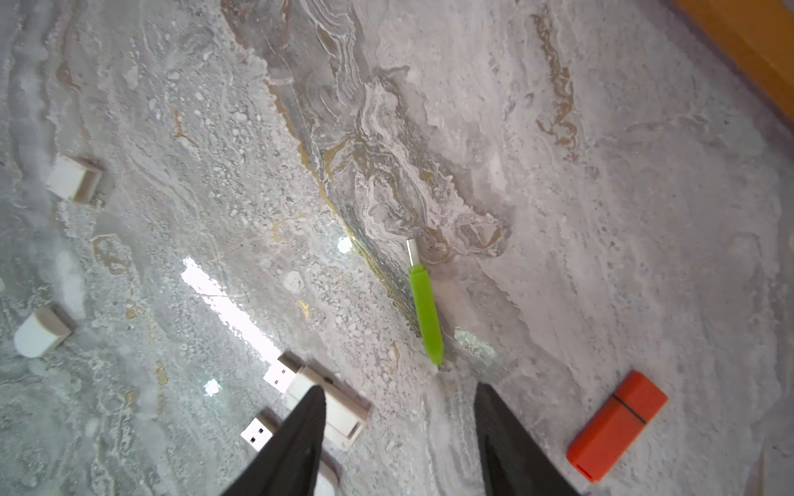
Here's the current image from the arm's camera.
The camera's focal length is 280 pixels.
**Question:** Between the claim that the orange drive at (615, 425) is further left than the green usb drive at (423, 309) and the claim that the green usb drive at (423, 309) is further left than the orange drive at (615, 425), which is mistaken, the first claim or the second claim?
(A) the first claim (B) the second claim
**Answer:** A

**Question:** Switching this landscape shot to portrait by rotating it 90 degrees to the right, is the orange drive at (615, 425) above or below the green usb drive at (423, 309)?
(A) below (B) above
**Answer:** A

